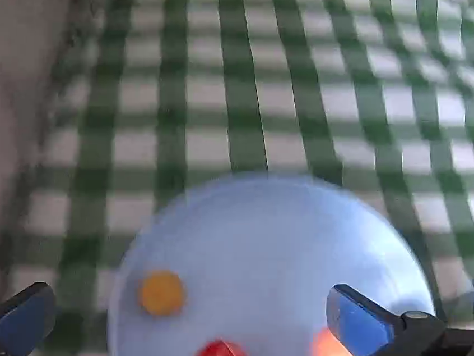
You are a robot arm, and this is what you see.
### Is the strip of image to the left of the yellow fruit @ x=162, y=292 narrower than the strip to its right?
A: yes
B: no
A

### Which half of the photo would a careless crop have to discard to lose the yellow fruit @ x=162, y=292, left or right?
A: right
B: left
B

